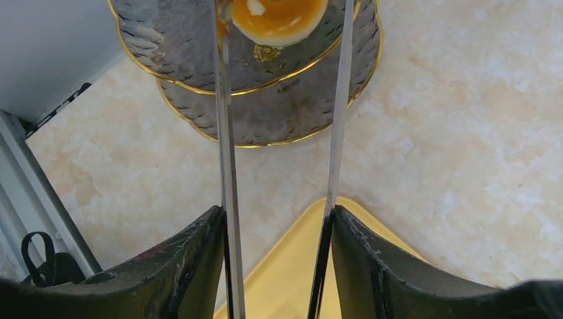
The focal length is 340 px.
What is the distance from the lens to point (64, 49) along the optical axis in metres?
0.420

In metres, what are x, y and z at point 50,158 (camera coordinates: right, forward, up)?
(-0.269, 0.395, 0.001)

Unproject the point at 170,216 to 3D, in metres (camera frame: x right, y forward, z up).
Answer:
(-0.116, 0.354, -0.060)

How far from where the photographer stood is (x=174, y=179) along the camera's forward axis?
1.193 feet

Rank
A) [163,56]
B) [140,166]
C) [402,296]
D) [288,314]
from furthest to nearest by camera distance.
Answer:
[140,166], [288,314], [163,56], [402,296]

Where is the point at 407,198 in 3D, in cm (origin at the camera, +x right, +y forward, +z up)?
(12.0, 32.0, -3.7)

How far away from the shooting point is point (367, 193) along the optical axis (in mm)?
327

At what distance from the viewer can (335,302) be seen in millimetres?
305

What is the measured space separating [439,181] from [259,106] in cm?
19.5

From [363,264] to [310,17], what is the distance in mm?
178

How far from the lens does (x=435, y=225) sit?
12.19 inches

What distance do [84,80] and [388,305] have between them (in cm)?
48.1

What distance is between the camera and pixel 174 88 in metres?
0.351

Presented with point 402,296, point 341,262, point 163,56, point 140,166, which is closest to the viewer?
point 402,296

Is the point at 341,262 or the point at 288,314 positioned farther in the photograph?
the point at 288,314

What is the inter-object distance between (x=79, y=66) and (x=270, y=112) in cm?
27.5

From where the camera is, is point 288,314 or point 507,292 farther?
point 288,314

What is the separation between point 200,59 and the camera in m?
0.242

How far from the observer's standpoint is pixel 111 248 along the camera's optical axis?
1.170 feet

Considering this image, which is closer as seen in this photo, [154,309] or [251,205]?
[154,309]

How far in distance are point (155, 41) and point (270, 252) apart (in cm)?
20.2

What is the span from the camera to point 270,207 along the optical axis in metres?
0.340

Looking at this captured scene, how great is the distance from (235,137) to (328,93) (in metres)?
0.107
